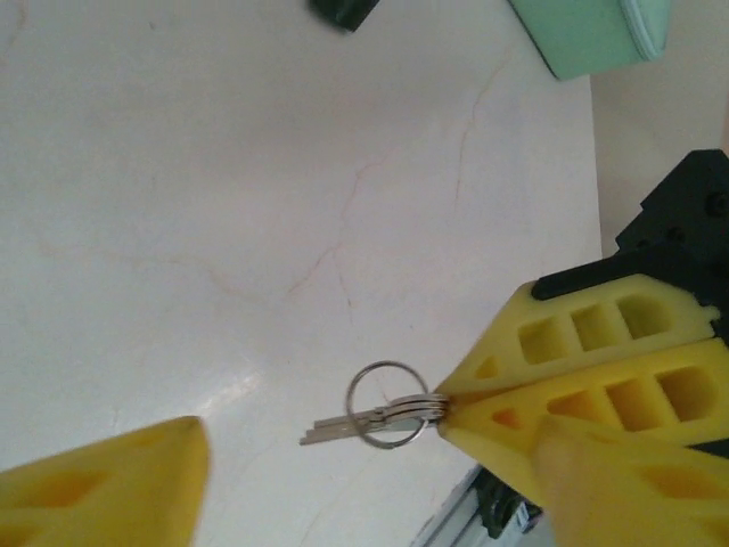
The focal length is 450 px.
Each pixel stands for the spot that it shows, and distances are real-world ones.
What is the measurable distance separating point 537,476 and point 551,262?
41.9 centimetres

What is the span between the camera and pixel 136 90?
0.176 meters

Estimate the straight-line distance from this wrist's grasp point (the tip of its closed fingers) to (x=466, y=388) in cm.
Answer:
2.7

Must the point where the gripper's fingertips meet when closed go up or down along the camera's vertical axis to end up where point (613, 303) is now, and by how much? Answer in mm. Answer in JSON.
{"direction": "up", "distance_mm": 28}

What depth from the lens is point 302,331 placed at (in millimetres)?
244

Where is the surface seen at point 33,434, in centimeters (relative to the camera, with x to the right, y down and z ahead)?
(-11.9, 5.8, 16.0)

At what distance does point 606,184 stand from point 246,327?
1.873 feet

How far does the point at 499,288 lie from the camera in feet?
1.307

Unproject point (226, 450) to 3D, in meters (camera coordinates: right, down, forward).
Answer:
(-0.067, 0.086, 0.215)

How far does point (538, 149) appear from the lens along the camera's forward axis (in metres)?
0.437

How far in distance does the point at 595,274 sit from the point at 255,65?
18.0cm

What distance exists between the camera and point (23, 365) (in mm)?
156

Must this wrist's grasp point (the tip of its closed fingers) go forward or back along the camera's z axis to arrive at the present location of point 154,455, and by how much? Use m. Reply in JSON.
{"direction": "back", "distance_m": 0.020}

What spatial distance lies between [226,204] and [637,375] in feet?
0.572

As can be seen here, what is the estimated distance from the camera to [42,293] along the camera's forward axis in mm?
159

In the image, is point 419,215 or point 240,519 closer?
point 240,519

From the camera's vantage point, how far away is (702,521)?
2.20 inches

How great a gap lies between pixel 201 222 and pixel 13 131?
7.2cm

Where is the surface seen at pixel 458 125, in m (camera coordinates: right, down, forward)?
(0.070, -0.111, 0.337)

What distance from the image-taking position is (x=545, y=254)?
464 millimetres

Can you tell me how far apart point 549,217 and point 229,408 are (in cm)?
37.9

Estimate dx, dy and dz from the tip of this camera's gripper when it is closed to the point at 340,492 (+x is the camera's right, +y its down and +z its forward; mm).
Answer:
(-17, 99, 179)

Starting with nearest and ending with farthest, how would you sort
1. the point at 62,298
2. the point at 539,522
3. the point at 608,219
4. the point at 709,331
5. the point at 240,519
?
the point at 709,331 → the point at 62,298 → the point at 240,519 → the point at 539,522 → the point at 608,219

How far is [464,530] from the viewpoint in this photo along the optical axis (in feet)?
1.249

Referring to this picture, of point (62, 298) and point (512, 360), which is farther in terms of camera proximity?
point (62, 298)

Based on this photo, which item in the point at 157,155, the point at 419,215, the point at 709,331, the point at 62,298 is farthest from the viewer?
the point at 419,215

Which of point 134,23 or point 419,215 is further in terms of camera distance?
point 419,215
